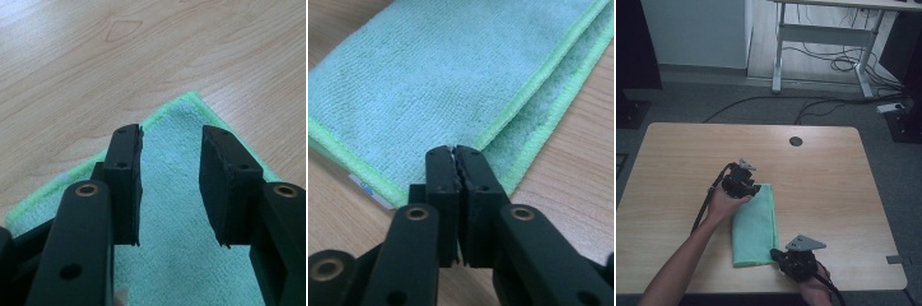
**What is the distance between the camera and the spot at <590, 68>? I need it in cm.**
Maybe 15.1 cm.

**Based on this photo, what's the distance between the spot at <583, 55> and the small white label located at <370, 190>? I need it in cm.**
Somewhere around 12.8 cm.

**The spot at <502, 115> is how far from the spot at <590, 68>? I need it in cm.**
It's about 6.7 cm.

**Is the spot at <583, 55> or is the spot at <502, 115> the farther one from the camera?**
That would be the spot at <583, 55>.

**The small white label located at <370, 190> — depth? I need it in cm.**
It's about 10.5 cm away.

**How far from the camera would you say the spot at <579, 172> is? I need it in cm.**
I'd say 11.9 cm.

